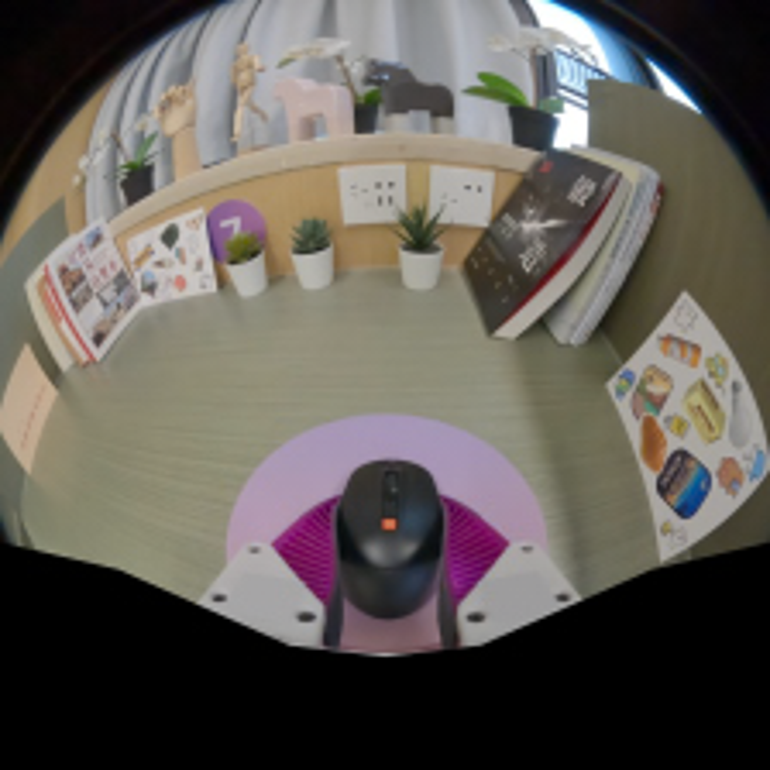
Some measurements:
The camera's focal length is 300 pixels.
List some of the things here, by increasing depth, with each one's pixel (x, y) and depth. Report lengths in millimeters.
round purple mouse pad: [314, 465]; 223 mm
black hardcover book: [551, 228]; 252 mm
white wall socket: [465, 194]; 344 mm
white wall socket: [369, 194]; 349 mm
small potted succulent: [311, 238]; 363 mm
round purple mouse pad: [232, 218]; 364 mm
small potted succulent: [421, 252]; 375 mm
small potted succulent: [245, 256]; 375 mm
sticker sheet: [173, 259]; 389 mm

